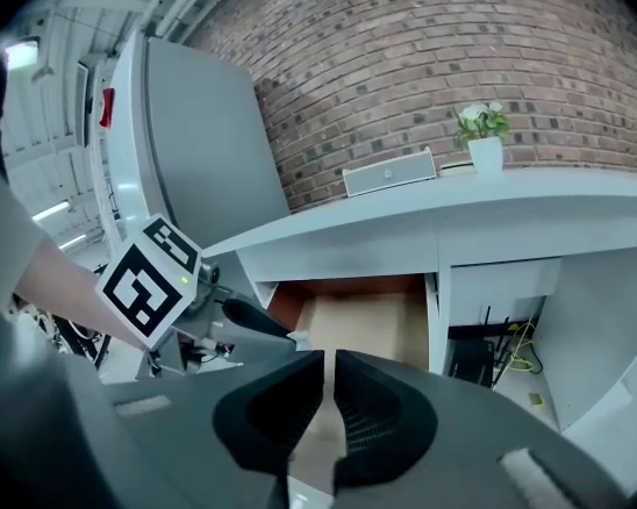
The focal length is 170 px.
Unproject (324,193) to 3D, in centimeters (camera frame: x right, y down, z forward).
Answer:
(2.6, -26.9, 75.5)

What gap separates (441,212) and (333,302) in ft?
0.94

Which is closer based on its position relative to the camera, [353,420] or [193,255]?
[353,420]

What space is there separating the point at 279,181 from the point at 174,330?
0.75 metres

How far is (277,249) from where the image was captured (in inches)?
10.08

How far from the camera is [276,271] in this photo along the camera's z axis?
280 mm

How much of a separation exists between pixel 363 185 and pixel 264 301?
385mm

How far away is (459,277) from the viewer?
1.712 ft

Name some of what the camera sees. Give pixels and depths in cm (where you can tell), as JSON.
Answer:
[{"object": "potted plant", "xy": [486, 138]}, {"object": "white bar", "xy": [388, 177], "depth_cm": 42.3}, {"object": "drawer", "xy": [369, 320], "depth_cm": 30.3}]

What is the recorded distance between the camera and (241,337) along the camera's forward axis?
0.481ft

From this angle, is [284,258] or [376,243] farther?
[284,258]

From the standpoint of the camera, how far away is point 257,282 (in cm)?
32.6

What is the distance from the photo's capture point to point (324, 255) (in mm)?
224

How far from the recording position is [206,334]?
12.3 centimetres

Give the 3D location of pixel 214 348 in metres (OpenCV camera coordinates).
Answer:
(-0.096, 0.083, 0.136)

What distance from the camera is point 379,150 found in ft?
1.93

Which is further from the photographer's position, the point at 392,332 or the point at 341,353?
the point at 392,332

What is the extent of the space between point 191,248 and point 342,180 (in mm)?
657
